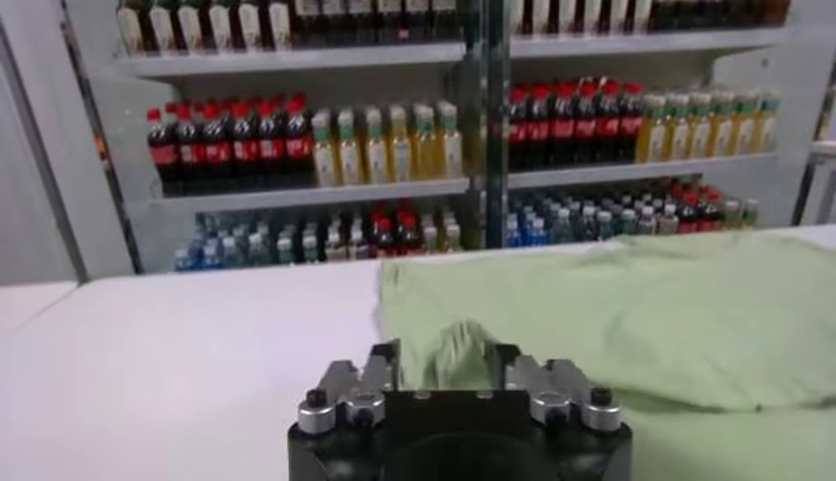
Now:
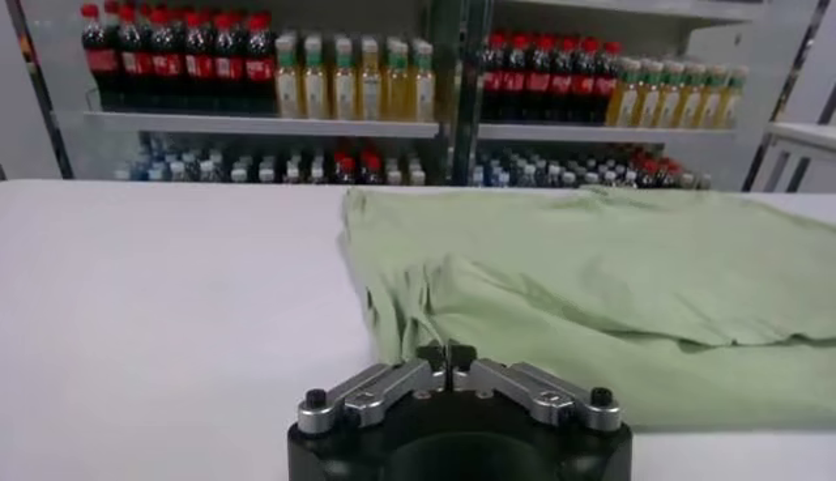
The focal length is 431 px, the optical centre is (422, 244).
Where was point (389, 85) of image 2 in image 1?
[419, 148]
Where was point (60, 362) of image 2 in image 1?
[143, 459]
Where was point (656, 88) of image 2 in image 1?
[684, 120]
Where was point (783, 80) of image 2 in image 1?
[820, 97]
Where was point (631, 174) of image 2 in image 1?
[670, 207]
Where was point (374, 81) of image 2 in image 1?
[404, 146]
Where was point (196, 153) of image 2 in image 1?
[245, 227]
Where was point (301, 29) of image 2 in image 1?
[333, 106]
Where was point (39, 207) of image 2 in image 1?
[119, 305]
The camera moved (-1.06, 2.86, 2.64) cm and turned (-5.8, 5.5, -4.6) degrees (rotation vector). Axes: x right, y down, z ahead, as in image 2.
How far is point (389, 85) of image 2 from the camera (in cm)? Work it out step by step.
Same point in image 1: (419, 148)
Lens distortion: small
Corrected for the turn = (419, 148) rotated by (5.8, -5.5, 4.6) degrees = (387, 99)
Shift in y = 99 - 85 = 14 px
Pixels from centre = 99 - 244 = -145 px
Depth = (focal length * move down - pixels from centre * move ahead) / shift = (431 * 2.86 - (-145) * 2.64) / 14 = (1232.66 - (-382.8)) / 14 = 1615.46 / 14 = 115.4 cm
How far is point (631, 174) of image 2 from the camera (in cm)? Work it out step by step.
Same point in image 1: (670, 207)
Lens distortion: small
Corrected for the turn = (670, 207) rotated by (5.8, -5.5, 4.6) degrees = (624, 183)
Shift in y = 183 - 174 = 9 px, too small to triangulate
Depth by eye ≈ 139.1 cm
